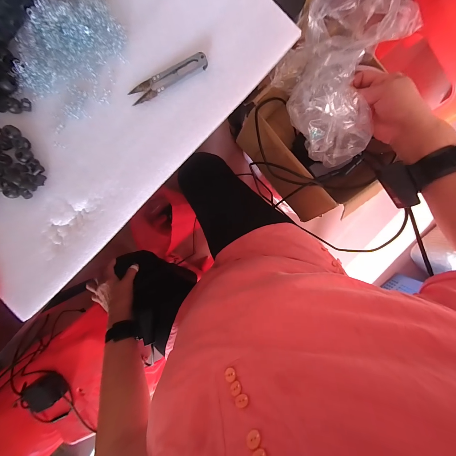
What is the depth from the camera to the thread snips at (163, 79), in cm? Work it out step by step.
Edge pixels: (133, 104), (208, 62)
Physical span parallel to the image plane ≈ 10.3 cm
Span in the image = √((208 - 133)² + (104 - 62)²) = 86 px
Focal length ≈ 220 px
Distance from the camera = focal length × physical span / span in the image = 220 × 10.3 / 86 = 26.3 cm
